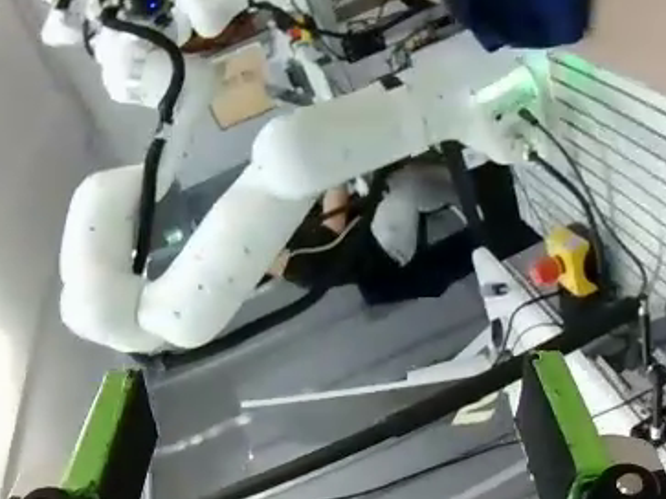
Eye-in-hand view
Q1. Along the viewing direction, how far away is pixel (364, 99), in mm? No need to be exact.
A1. 860 mm

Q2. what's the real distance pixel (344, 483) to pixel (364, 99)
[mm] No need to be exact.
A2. 2716 mm

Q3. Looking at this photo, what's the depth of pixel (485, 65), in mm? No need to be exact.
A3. 857 mm

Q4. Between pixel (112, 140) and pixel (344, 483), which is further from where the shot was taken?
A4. pixel (112, 140)

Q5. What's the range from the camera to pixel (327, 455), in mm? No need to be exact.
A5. 609 mm

